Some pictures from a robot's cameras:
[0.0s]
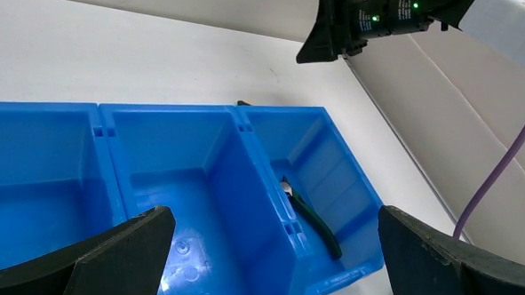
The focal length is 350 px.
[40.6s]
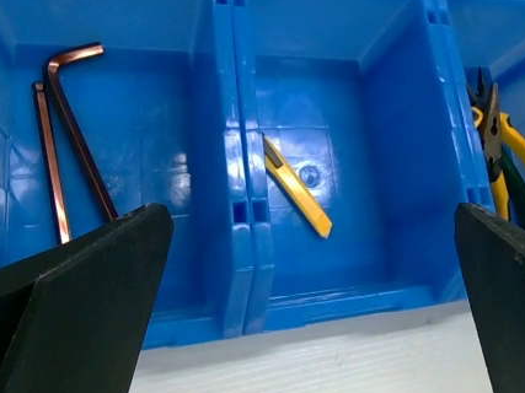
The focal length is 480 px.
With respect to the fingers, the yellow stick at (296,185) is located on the left.
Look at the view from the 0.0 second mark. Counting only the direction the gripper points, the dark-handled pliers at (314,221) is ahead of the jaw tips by 19 cm.
